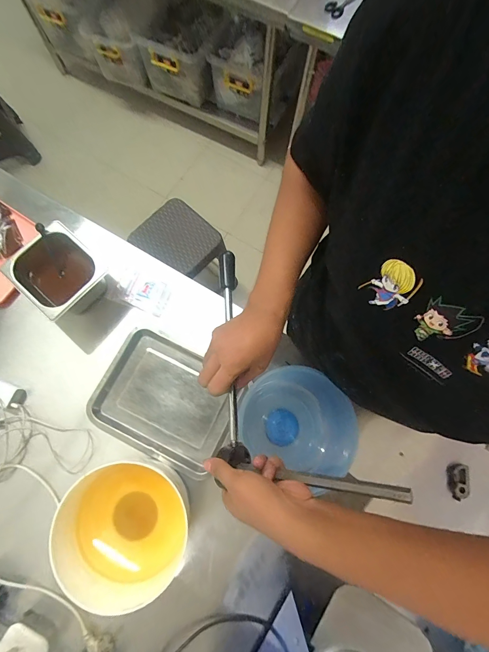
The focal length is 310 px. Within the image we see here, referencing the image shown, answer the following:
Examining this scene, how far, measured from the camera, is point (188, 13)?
108.2cm

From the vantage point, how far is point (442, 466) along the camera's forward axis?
67.1 cm

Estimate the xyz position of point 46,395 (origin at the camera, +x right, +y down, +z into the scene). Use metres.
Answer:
(-0.457, 0.160, 0.728)

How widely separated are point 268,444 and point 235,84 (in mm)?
1399

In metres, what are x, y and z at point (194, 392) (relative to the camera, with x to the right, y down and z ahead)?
(-0.112, 0.148, 0.700)

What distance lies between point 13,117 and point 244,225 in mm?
1325

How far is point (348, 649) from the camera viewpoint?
489 mm

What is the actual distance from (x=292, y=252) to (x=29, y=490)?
3.520ft

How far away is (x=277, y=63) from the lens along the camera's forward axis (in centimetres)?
121.0

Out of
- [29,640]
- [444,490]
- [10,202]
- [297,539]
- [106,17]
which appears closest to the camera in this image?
[297,539]

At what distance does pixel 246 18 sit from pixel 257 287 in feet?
3.863

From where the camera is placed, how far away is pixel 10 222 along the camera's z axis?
2.551 feet

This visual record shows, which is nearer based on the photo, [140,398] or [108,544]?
[108,544]

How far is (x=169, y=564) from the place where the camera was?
1.807 ft

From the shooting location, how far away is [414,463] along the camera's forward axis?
67.4 centimetres

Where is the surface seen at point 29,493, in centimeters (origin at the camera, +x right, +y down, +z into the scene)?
(-65.1, 50.6, 95.0)

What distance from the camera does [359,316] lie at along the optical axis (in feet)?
1.992

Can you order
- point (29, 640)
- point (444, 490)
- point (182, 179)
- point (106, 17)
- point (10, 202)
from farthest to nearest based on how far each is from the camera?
point (182, 179)
point (106, 17)
point (10, 202)
point (444, 490)
point (29, 640)

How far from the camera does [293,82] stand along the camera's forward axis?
133.3cm

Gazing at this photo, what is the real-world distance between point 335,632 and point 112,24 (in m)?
1.982

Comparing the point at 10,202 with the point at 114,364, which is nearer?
the point at 114,364

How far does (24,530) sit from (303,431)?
2.866 feet

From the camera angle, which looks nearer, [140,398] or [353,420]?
[353,420]
